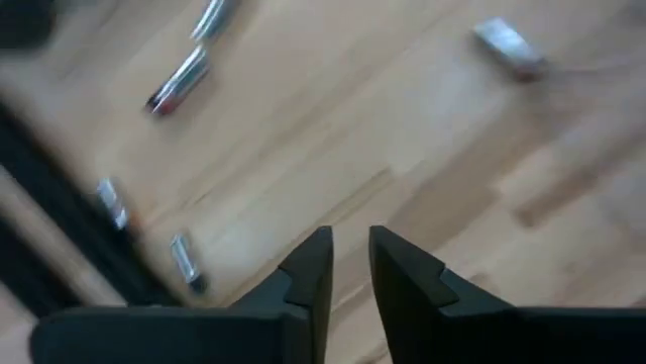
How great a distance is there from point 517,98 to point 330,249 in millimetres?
192

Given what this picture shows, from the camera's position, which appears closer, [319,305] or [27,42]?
[319,305]

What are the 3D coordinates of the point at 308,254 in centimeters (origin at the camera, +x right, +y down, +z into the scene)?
(-0.4, 1.7, 8.1)

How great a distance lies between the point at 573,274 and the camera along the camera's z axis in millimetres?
231

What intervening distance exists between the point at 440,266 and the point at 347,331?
183 mm

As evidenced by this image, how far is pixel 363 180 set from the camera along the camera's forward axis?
8.73 inches

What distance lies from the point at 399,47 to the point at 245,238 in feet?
0.536

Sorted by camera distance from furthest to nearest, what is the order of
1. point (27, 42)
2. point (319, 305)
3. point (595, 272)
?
point (595, 272) > point (27, 42) > point (319, 305)

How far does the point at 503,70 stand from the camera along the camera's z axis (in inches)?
8.32

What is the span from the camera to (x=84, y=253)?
0.216 metres

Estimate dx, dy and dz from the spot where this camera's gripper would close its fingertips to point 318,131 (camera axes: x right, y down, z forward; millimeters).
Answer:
(-15, -54, 108)

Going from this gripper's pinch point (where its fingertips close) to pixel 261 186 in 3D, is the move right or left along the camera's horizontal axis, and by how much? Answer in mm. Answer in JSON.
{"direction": "left", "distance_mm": 53}

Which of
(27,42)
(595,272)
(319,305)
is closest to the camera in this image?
(319,305)

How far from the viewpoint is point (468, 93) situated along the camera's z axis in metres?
0.213

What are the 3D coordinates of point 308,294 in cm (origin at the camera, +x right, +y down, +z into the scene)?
(-0.3, 2.1, 6.1)

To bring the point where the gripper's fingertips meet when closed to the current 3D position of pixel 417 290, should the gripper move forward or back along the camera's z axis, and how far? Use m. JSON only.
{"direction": "back", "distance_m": 0.043}

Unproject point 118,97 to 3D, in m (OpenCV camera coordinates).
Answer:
(-0.136, -0.058, 0.214)

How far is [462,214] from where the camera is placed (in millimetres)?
225

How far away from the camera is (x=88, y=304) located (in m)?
0.224

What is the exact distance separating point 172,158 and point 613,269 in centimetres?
31.8

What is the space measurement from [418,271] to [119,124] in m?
0.222

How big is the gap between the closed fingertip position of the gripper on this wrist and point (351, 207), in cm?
11.5

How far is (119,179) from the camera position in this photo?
222 mm

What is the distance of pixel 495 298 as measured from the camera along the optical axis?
6.2 centimetres

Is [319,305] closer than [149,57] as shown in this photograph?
Yes

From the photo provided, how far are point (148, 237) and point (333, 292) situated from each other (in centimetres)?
13.6
